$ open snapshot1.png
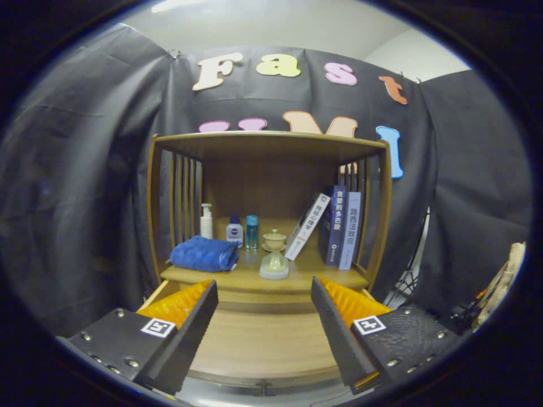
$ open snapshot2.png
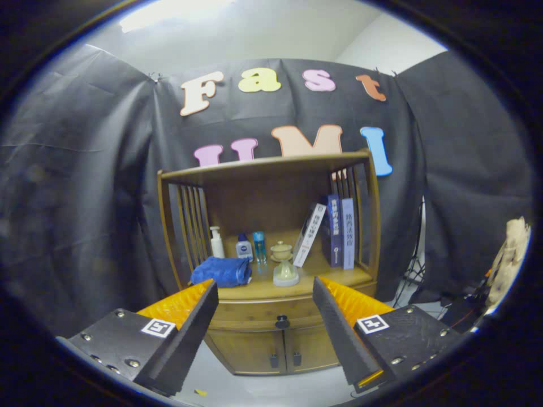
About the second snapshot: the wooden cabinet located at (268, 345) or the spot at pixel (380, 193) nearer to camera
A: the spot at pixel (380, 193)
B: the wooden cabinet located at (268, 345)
B
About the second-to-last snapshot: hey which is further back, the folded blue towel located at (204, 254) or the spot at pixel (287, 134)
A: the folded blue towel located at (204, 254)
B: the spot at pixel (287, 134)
A
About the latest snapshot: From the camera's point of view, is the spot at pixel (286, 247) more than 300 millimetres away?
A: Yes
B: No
A
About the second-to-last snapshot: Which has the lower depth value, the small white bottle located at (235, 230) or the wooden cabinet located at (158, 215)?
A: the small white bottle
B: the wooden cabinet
B
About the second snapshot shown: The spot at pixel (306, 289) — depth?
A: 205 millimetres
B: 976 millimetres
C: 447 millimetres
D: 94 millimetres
C
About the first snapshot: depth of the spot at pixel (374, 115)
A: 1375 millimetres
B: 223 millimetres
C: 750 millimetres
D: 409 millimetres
C
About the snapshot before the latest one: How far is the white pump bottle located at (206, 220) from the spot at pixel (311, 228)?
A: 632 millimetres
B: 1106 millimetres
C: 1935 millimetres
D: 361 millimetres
D
